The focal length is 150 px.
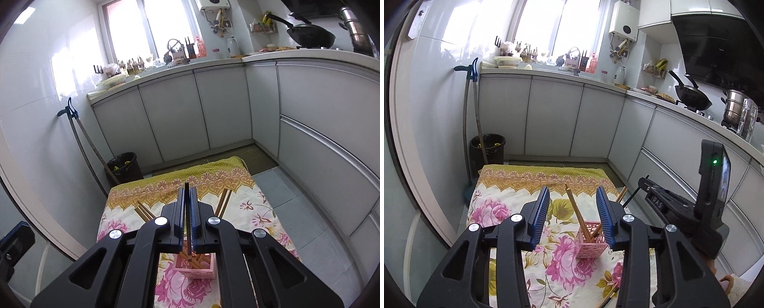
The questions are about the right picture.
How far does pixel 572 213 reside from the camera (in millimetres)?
491

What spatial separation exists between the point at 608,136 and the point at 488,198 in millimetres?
1151

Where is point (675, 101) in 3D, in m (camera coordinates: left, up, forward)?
(-0.979, 0.516, 1.104)

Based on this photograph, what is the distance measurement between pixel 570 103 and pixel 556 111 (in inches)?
4.61

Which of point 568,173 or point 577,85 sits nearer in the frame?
point 568,173

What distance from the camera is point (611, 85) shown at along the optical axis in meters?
1.088

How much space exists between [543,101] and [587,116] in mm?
383

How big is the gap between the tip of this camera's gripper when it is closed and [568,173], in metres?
0.562

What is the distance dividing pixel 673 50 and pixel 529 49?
63.99 inches

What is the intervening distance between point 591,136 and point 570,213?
0.906 metres

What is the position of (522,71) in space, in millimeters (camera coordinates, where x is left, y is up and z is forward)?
(363, 588, 860)

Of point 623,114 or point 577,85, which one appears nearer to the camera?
point 577,85

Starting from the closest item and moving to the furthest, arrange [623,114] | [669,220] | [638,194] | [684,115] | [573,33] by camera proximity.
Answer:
[669,220], [684,115], [638,194], [623,114], [573,33]

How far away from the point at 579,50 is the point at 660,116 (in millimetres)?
1175

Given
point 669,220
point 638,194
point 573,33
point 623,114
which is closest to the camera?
point 669,220

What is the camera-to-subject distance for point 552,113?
1.098 metres

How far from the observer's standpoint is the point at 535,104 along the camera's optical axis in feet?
3.346

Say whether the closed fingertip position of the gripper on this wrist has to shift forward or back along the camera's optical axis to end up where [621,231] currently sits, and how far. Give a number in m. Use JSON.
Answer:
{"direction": "back", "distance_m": 0.056}

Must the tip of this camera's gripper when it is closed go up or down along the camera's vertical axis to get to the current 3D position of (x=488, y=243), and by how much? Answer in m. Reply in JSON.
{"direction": "down", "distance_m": 0.018}

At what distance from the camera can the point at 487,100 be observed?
2.932 ft

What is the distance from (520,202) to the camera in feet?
1.575

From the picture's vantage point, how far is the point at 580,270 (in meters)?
0.307

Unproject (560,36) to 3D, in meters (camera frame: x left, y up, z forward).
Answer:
(0.168, 1.397, 1.312)

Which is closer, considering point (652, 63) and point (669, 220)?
point (669, 220)

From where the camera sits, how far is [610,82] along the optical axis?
154.4 centimetres

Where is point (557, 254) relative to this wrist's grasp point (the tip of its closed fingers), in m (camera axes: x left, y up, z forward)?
(0.047, -0.248, 0.209)

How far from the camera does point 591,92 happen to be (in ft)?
3.589
